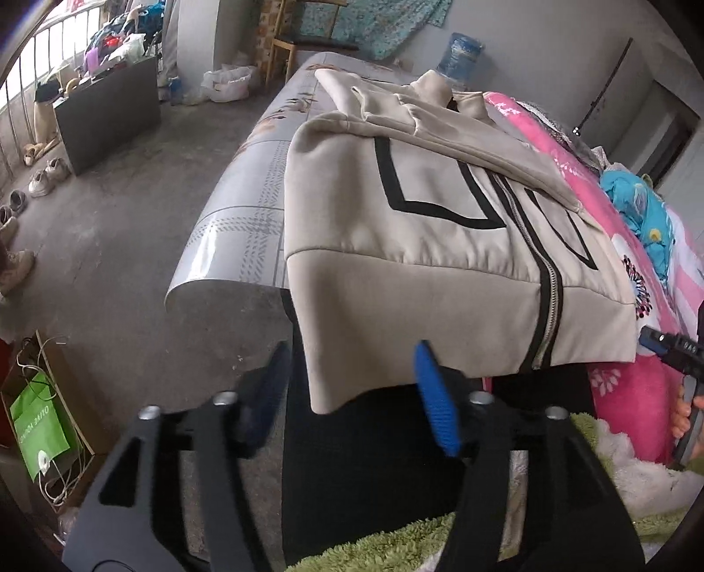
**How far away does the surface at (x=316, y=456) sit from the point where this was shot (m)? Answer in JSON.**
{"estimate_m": 0.174}

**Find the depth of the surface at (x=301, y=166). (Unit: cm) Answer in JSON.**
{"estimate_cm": 19.4}

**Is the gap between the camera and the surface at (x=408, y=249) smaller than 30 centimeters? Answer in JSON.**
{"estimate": true}

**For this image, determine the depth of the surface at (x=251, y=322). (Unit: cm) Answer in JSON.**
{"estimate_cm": 62.3}

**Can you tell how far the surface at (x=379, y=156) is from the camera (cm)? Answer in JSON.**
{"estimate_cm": 24.5}

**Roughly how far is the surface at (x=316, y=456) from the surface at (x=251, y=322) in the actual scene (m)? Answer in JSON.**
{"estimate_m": 0.503}

